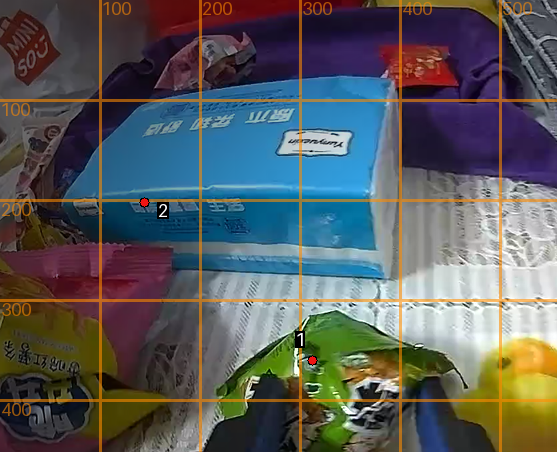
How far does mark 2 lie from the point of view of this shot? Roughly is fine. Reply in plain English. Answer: Its depth is about 17 centimeters.
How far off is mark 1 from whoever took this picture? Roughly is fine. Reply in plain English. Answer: About 10 centimeters from the camera.
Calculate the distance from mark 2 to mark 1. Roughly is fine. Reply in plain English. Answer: Close to 10 centimeters.
